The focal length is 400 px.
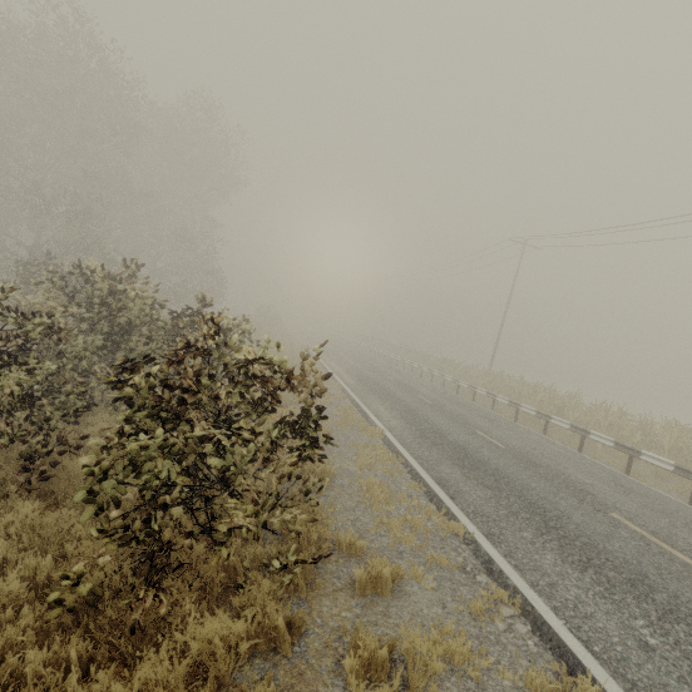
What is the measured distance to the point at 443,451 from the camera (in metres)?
10.7

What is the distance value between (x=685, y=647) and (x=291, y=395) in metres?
13.0

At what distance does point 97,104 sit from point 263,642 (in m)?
29.6

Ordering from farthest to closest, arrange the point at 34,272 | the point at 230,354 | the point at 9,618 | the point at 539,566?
the point at 34,272 > the point at 230,354 > the point at 539,566 > the point at 9,618

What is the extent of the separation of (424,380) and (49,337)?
2316 cm

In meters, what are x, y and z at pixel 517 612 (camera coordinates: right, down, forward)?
(2.17, 3.37, 4.91)

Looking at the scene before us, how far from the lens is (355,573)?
4801 millimetres

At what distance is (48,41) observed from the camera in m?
21.6

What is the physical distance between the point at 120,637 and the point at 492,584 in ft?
14.3

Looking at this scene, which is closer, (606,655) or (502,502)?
(606,655)

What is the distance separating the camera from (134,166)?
98.8 feet

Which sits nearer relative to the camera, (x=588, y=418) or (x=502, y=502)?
(x=502, y=502)

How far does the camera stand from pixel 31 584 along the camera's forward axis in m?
4.25

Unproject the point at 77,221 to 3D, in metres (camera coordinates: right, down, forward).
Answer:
(-15.81, -7.32, 24.62)

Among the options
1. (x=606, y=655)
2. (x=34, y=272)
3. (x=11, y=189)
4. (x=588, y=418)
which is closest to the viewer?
(x=606, y=655)

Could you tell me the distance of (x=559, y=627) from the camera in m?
4.56

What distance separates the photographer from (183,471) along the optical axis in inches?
178

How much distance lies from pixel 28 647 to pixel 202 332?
10.0 feet

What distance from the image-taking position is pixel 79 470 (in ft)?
20.1

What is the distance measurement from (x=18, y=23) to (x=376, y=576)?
99.1 feet

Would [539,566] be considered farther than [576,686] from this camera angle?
Yes

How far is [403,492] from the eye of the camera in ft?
25.2

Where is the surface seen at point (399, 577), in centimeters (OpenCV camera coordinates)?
(68, 292, 497)
